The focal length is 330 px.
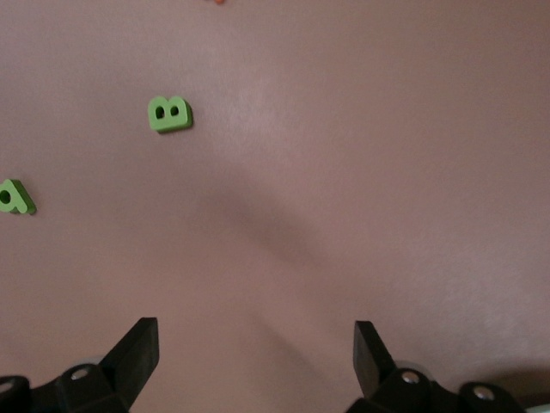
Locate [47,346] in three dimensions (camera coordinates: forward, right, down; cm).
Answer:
(27.8, -19.3, 11.4)

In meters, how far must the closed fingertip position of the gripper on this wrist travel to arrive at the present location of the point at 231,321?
0.10

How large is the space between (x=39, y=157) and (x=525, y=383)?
0.41 meters

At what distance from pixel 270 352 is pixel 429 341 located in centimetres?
11.5

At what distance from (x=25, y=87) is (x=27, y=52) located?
2.9 cm

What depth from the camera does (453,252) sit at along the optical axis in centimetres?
23.0

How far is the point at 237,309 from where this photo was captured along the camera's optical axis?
25.3 cm

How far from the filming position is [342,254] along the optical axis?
0.24 metres

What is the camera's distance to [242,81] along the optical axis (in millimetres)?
250

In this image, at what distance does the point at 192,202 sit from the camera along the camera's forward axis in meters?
0.26

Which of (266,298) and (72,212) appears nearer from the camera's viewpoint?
(266,298)

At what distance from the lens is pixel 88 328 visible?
0.27 meters

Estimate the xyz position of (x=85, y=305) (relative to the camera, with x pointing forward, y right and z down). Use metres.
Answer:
(0.272, -0.158, 0.079)

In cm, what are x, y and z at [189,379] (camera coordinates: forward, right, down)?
(25.9, -6.9, 13.2)

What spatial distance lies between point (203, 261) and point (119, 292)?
76mm

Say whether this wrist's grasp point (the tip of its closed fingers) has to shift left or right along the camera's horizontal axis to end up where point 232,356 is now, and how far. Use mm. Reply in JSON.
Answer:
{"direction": "left", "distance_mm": 24}

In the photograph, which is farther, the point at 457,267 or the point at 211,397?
the point at 211,397

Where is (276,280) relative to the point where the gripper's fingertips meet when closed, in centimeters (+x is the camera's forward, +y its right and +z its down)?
(8.4, 0.9, -1.0)

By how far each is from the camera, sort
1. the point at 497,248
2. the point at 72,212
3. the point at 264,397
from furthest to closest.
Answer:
the point at 72,212 → the point at 264,397 → the point at 497,248

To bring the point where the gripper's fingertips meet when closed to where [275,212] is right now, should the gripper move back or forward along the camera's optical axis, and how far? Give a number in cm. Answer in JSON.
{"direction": "forward", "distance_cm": 8.3}

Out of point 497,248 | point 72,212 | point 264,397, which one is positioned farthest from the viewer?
point 72,212

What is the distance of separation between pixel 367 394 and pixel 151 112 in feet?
0.76

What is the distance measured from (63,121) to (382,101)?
0.835 ft

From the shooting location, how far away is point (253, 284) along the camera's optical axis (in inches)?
9.86

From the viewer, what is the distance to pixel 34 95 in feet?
0.91

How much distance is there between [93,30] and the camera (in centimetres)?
26.7
